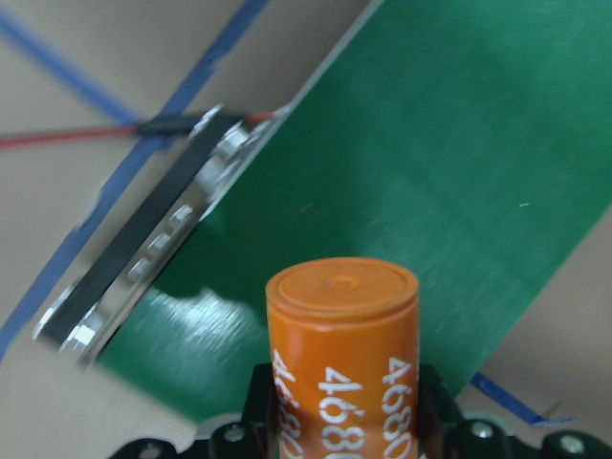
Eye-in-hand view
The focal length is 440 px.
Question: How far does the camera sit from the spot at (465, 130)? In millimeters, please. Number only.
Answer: 197

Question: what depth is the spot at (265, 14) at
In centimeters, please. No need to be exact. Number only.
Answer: 24

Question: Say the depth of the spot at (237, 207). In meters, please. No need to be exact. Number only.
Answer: 0.19

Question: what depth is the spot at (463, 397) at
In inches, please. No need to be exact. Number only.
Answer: 12

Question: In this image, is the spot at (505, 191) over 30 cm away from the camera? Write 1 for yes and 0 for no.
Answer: 0

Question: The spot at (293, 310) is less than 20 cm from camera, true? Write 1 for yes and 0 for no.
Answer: 1

